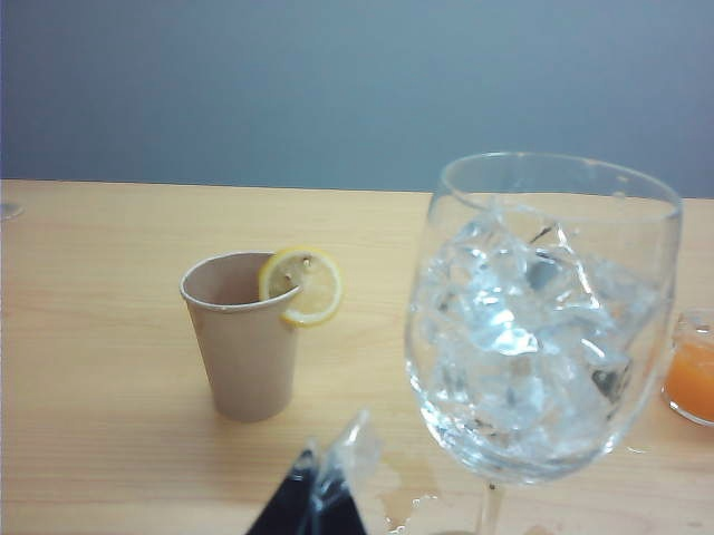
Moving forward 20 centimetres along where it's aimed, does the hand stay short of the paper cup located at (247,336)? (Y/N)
N
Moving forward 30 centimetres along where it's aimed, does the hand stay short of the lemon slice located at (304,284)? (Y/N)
N
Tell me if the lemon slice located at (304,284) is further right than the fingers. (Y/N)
N
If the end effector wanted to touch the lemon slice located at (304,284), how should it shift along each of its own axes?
3.0 centimetres left, 7.5 centimetres down and 19.4 centimetres forward
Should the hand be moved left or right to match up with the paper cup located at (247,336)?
Left
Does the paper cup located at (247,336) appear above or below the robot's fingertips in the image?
Above
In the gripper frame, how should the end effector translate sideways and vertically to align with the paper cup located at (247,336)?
6.1 centimetres left and 9.5 centimetres down
